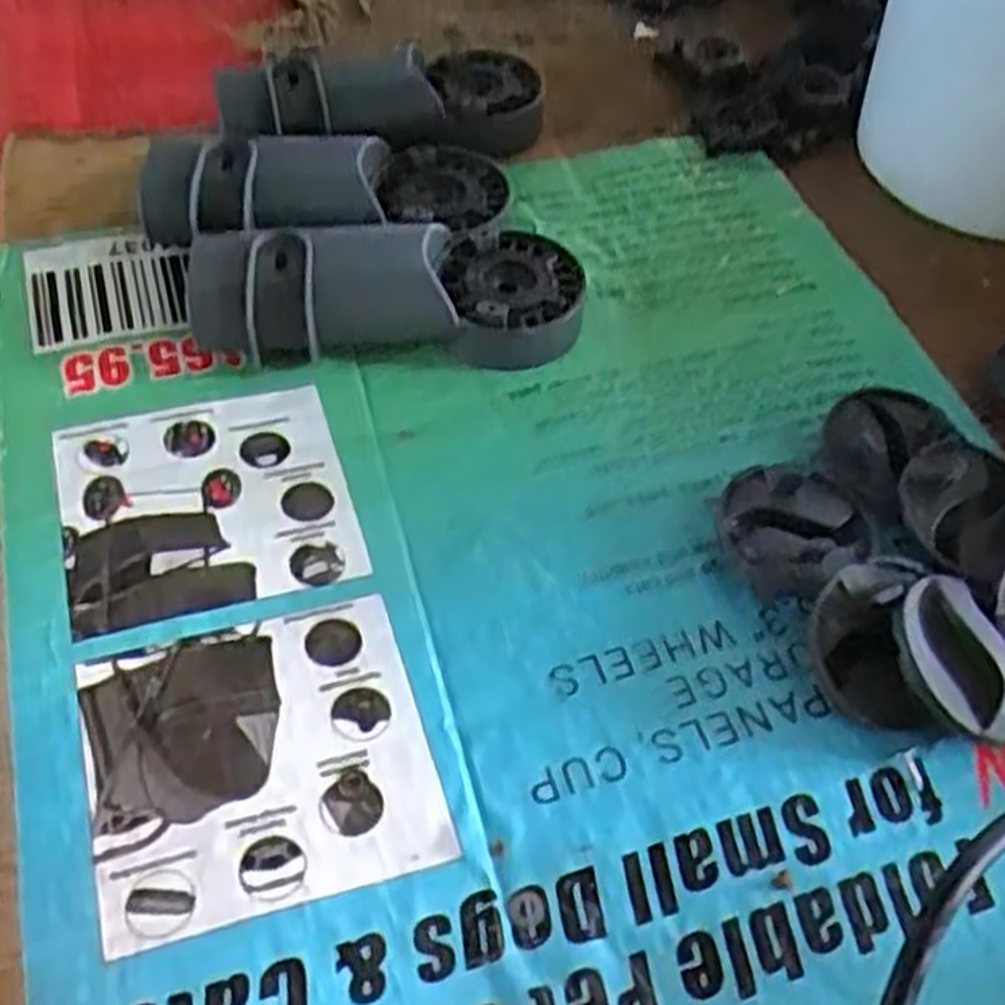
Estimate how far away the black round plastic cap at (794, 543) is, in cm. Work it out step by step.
Edges: (717, 534), (873, 534)
Real span ≈ 5.7 cm
Span in pixels = 873 − 717 = 156 px
Focal length ≈ 1060 px
Depth = focal length × real span / span in pixels = 1060 × 5.7 / 156 = 38.7 cm
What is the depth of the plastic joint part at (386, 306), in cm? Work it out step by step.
Edges: (186, 293), (583, 298)
Real span ≈ 16.8 cm
Span in pixels = √((583 − 186)² + (298 − 293)²) = 397 px
Depth = focal length × real span / span in pixels = 1060 × 16.8 / 397 = 44.9 cm
